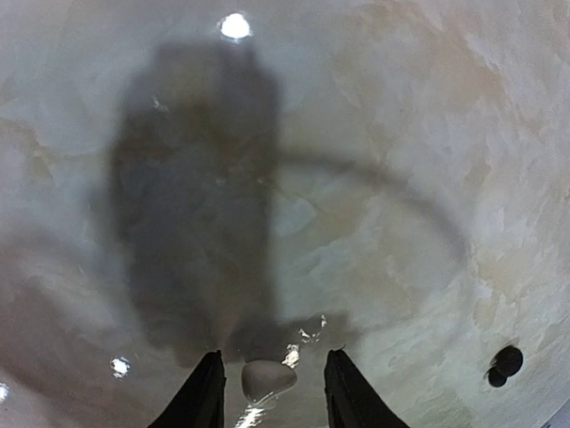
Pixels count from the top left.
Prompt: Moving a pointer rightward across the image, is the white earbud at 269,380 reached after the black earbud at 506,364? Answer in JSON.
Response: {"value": "no"}

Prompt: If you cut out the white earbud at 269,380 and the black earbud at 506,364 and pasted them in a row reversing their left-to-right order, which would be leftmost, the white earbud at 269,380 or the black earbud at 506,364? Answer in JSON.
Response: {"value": "the black earbud"}

